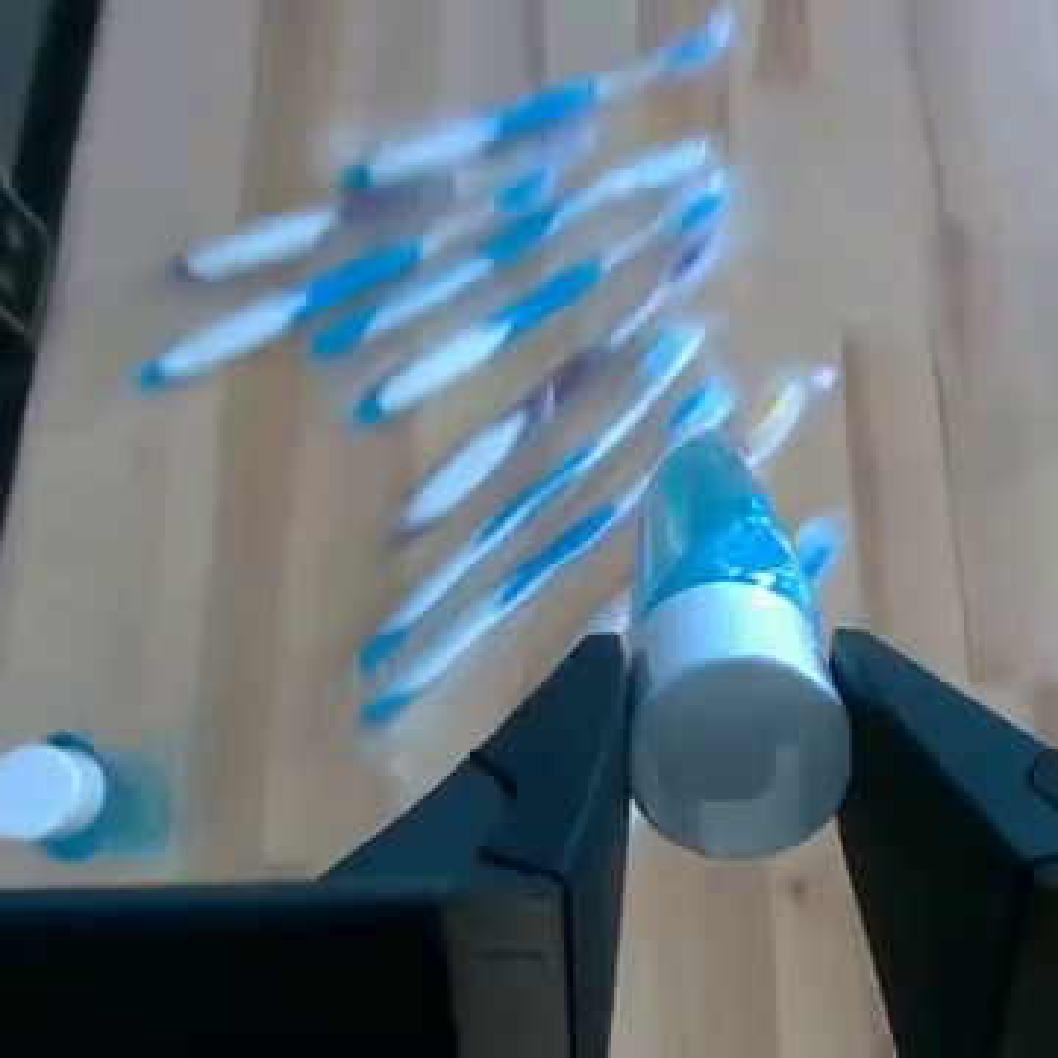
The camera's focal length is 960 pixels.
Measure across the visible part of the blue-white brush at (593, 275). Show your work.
Physical span ≈ 19.1 cm
Endpoints: (354, 419), (727, 195)
Span in pixels = √((727 - 354)² + (419 - 195)²) = 435 px
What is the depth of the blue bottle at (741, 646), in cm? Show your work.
Physical span ≈ 1.8 cm
Endpoints: (636, 646), (818, 646)
Span in pixels = 818 - 636 = 182 px
Distance from the camera = focal length × physical span / span in pixels = 960 × 1.8 / 182 = 9.5 cm
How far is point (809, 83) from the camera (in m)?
0.46
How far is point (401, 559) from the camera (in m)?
0.36
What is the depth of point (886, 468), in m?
0.41
